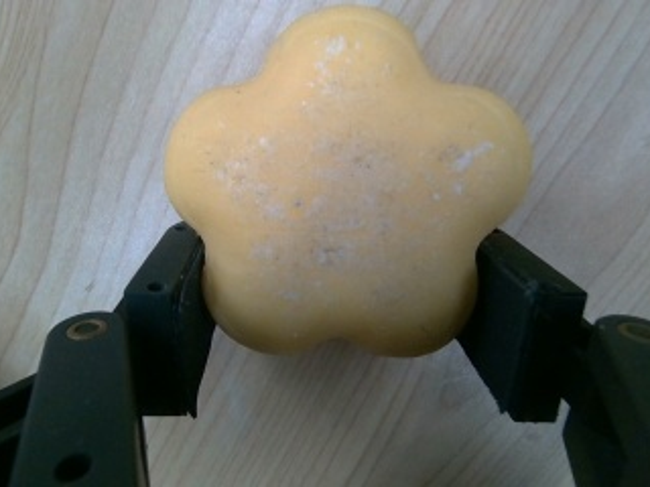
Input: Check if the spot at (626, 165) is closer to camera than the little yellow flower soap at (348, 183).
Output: No.
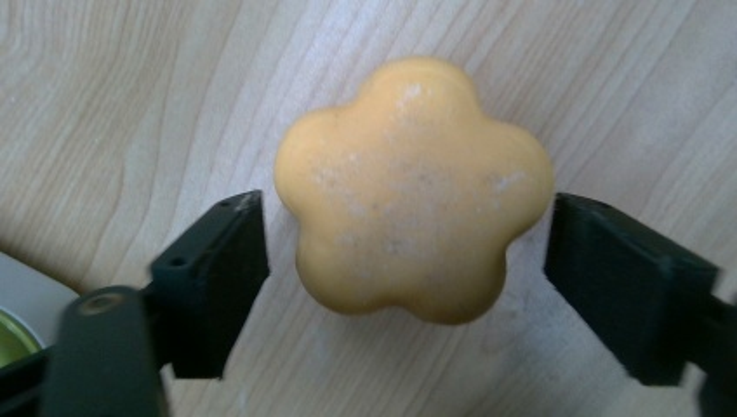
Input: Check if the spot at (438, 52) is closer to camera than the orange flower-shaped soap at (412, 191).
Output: No.
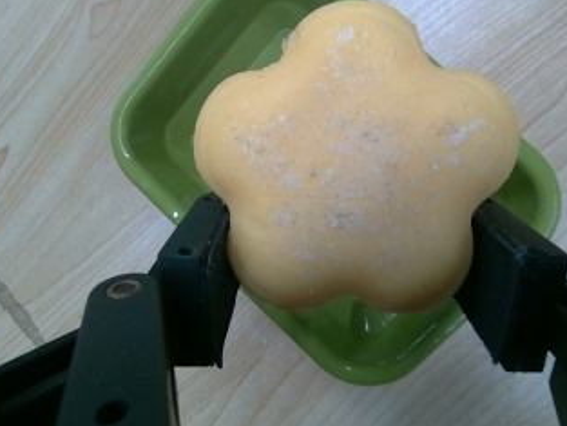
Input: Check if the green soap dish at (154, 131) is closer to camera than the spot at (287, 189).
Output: No.
